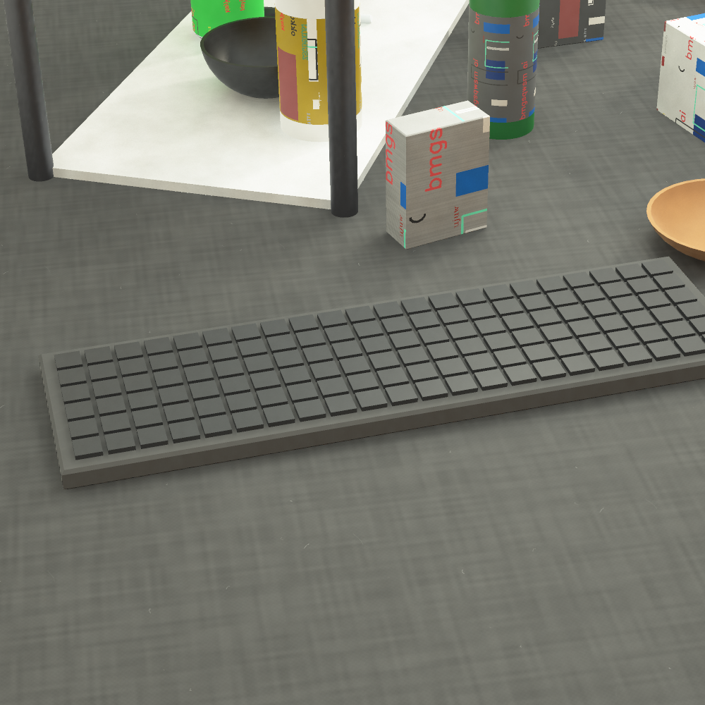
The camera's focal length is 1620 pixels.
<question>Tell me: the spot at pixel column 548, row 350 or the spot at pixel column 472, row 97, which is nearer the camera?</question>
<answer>Should be the spot at pixel column 548, row 350.</answer>
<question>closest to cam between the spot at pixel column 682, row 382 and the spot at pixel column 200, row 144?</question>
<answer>The closer one is the spot at pixel column 682, row 382.</answer>
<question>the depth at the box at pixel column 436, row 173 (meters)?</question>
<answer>It's roughly 1.14 m from the lens.</answer>
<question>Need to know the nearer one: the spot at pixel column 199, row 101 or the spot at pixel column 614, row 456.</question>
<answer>It's the spot at pixel column 614, row 456.</answer>
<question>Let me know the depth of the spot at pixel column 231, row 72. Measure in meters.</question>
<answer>1.33 m, roughly.</answer>
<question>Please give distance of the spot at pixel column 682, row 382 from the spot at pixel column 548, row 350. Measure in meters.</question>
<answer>Roughly 0.09 m.</answer>
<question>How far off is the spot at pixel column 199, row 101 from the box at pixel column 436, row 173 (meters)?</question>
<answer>~0.30 m</answer>
